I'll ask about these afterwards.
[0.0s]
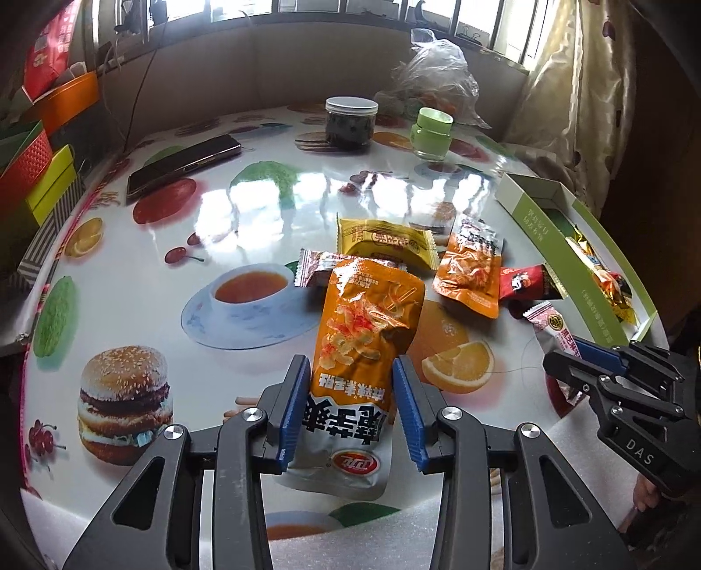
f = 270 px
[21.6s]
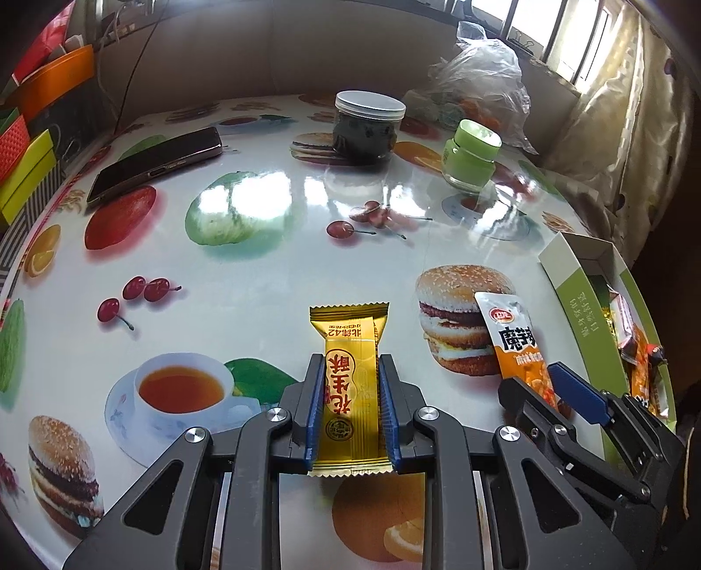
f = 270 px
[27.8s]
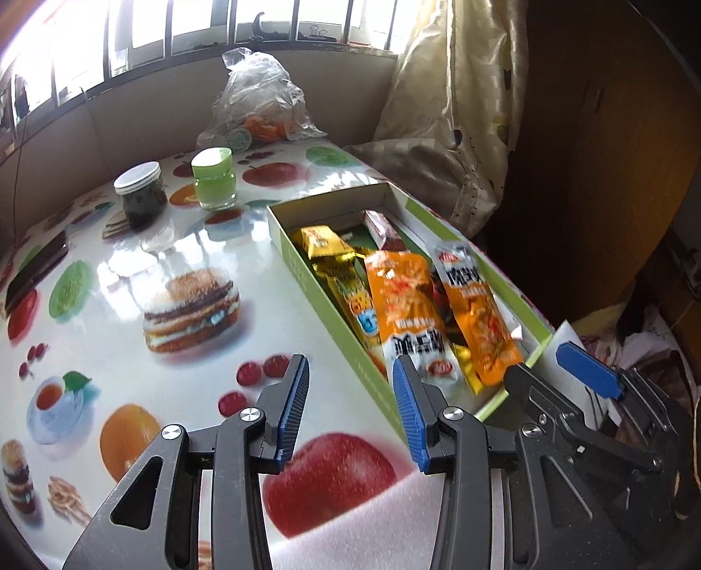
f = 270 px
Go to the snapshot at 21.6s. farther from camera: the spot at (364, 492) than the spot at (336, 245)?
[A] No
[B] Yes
A
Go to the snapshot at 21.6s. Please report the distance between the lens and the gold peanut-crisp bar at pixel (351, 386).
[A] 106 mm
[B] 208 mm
A
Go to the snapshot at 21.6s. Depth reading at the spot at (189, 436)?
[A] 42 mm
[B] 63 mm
B
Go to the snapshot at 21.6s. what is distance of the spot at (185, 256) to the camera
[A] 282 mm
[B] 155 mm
B
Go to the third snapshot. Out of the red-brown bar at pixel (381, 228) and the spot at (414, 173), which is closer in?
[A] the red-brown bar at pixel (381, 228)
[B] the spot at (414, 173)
A
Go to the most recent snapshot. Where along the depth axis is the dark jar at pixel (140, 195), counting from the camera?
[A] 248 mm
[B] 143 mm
A
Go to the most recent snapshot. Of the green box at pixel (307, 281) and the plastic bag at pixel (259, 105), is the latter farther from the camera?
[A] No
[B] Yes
B
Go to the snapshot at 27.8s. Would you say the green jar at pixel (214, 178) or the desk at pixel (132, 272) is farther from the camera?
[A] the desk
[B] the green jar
B
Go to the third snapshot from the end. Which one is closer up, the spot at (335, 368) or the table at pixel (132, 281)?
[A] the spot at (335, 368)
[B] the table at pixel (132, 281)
A
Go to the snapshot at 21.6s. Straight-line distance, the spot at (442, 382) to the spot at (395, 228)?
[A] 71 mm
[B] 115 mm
B
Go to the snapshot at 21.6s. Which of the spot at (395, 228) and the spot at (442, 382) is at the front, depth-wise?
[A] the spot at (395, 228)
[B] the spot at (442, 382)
B
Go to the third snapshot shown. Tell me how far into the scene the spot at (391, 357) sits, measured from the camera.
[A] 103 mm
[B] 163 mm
B
